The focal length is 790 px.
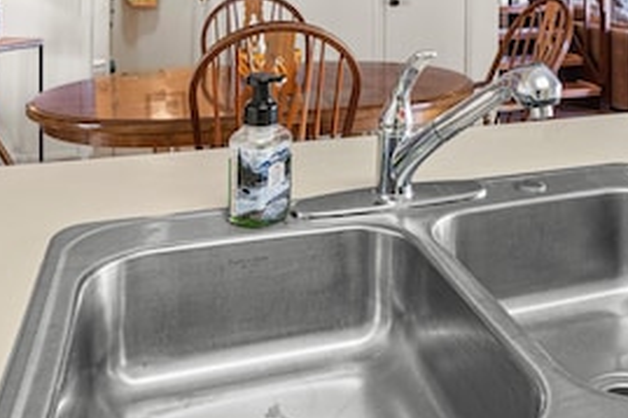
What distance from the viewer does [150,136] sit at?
2320 millimetres

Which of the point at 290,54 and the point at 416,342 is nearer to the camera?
the point at 416,342

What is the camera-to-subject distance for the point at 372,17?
517 centimetres

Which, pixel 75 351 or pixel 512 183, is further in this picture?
pixel 512 183

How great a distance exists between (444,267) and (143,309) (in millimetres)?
325

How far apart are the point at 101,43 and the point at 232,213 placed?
430 cm

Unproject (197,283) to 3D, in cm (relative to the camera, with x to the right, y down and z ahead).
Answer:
(-12, 8, 91)

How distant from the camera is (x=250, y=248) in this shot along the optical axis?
3.04 feet

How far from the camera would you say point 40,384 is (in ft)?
2.04

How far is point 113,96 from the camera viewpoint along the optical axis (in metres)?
2.71

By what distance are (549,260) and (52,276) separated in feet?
1.96

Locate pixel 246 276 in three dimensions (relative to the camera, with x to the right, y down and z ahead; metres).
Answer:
(-0.07, 0.07, 0.93)

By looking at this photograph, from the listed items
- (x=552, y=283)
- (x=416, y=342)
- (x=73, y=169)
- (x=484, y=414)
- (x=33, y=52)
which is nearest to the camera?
(x=484, y=414)

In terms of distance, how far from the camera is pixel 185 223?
954 mm

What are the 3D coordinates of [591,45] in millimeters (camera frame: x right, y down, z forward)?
(2115, -1235, 5749)

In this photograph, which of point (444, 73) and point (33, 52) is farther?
point (33, 52)

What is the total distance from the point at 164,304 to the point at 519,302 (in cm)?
44

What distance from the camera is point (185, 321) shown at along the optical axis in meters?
0.92

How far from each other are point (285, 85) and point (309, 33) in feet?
1.46

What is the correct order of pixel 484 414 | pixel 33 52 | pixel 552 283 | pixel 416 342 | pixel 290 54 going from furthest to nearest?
1. pixel 33 52
2. pixel 290 54
3. pixel 552 283
4. pixel 416 342
5. pixel 484 414

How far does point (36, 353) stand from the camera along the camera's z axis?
26.4 inches

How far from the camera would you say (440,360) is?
82cm

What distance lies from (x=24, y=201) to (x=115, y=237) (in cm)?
22
